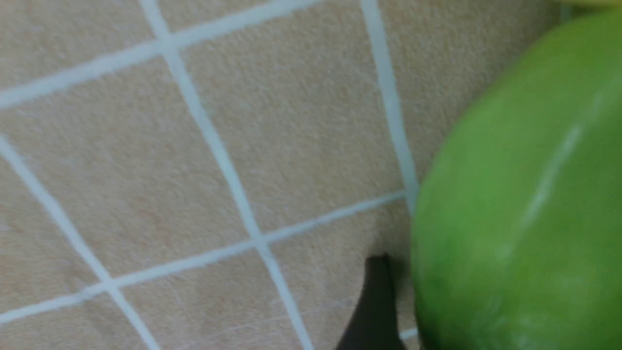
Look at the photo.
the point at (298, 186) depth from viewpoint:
10.4 cm
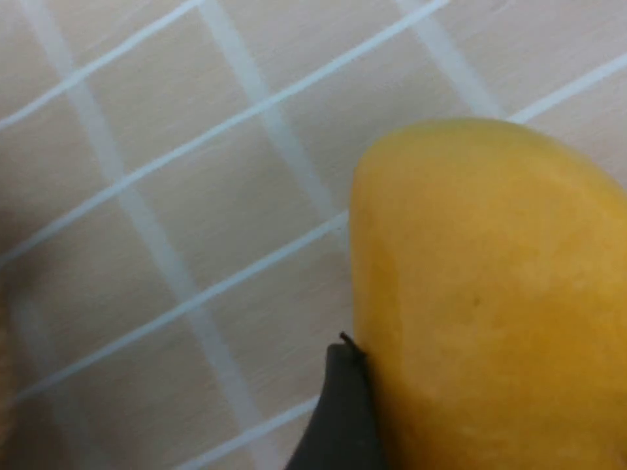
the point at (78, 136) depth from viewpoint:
19.1 cm
